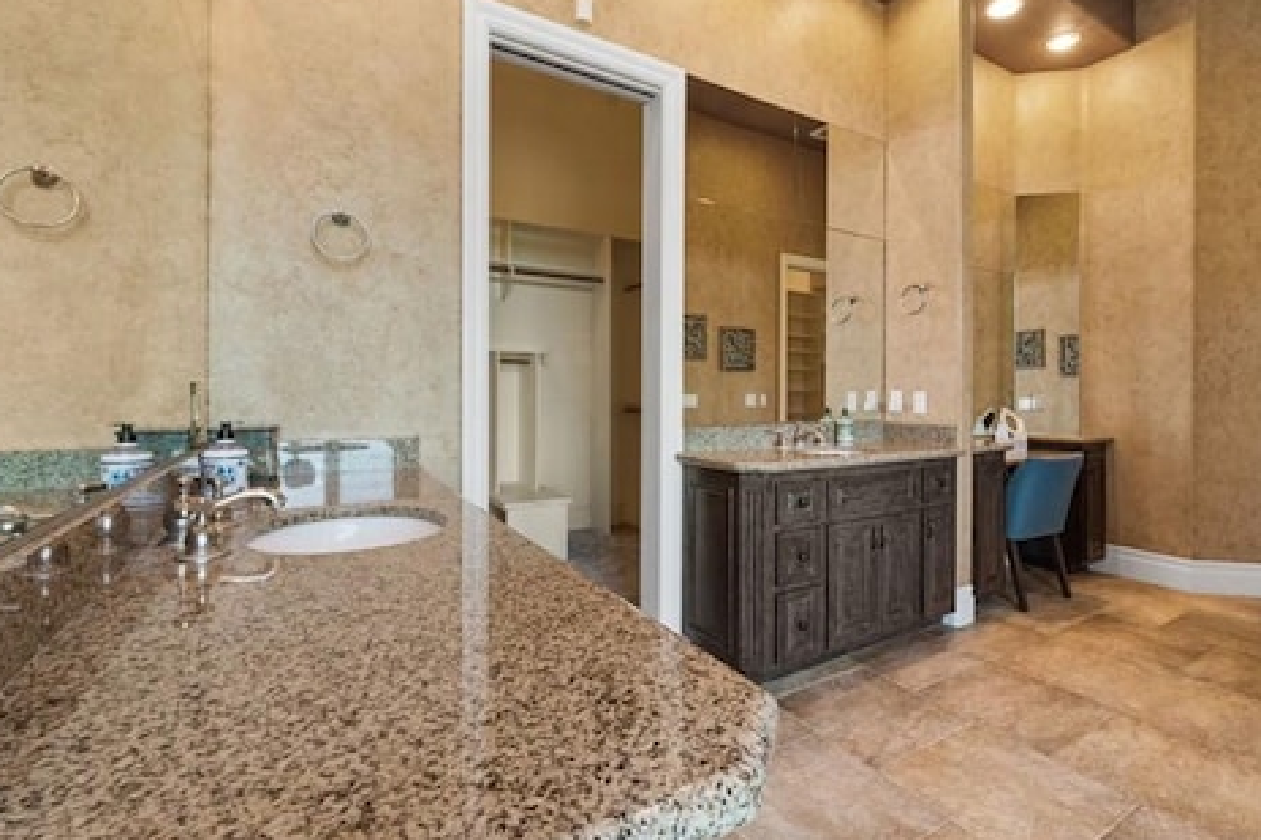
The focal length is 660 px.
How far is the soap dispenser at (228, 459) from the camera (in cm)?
142.5
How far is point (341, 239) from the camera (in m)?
2.00
